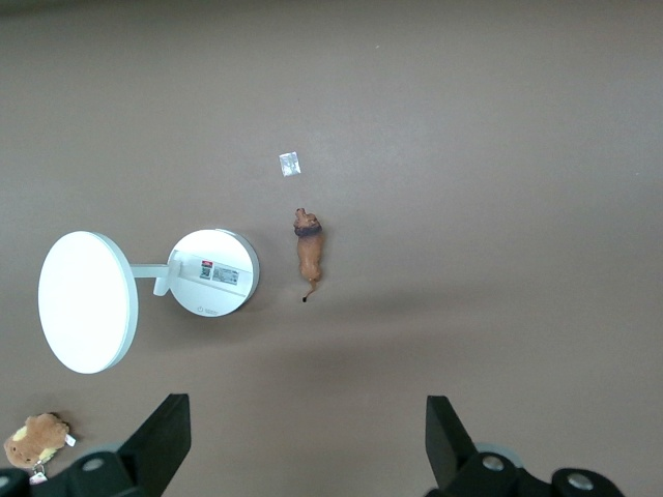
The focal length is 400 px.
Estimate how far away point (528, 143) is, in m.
0.534
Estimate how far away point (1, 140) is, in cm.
56.3
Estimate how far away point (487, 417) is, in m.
0.568
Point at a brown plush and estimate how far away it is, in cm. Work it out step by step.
Pixel: (37, 440)
Opposite edges: (22, 427), (51, 456)
Apparent span = sqrt((51 - 22)**2 + (456 - 427)**2) = 41 px
Actual span ~ 5.7 cm
Depth = focal length * actual span / apparent span = 400 * 5.7 / 41 = 55.6 cm
